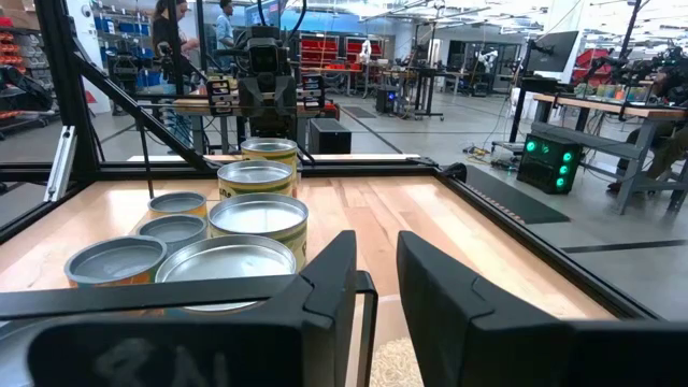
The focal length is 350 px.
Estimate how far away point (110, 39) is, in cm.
356.6
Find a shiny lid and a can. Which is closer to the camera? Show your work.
Shiny lid: pixel (256, 171), depth: about 32.6 cm
Can: pixel (269, 215), depth: about 24.3 cm
Depths: 24.3 < 32.6
Answer: can
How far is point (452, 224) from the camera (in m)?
0.566
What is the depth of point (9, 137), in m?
3.347
